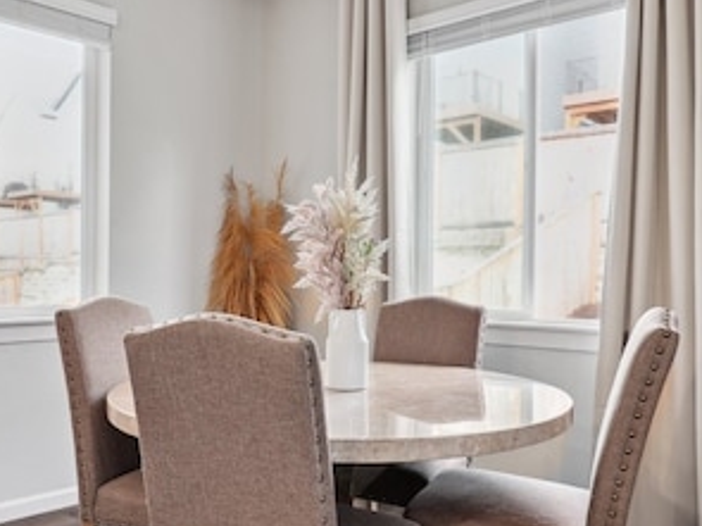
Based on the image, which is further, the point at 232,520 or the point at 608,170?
the point at 608,170

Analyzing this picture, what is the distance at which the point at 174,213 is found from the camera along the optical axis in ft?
12.8

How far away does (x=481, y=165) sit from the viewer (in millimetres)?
3588

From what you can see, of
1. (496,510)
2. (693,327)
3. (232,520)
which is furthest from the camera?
(693,327)

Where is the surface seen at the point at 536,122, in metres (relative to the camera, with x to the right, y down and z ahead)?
(0.82, -0.63, 3.42)

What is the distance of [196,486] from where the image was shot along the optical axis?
4.98 ft

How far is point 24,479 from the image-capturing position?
321cm

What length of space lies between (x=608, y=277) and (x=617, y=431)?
1.23 meters

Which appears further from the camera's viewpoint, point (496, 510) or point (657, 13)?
point (657, 13)

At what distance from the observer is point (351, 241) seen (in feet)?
6.87

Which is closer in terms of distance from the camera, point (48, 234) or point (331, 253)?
point (331, 253)

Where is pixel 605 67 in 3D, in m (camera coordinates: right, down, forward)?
(1.06, -0.82, 3.24)

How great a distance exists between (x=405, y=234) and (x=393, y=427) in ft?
6.79

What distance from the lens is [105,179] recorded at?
3563 mm

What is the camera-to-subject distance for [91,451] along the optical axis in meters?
2.20

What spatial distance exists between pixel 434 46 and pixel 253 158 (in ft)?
4.16

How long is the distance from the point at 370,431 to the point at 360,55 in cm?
256

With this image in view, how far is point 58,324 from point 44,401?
4.28ft

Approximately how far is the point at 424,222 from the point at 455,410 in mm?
1944

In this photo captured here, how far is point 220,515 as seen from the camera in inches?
59.2

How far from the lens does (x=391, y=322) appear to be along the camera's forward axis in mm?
3060

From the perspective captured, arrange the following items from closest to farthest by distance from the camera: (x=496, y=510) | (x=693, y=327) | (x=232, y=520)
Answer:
(x=232, y=520) → (x=496, y=510) → (x=693, y=327)

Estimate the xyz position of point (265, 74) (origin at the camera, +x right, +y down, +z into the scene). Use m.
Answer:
(-0.52, -1.12, 4.40)
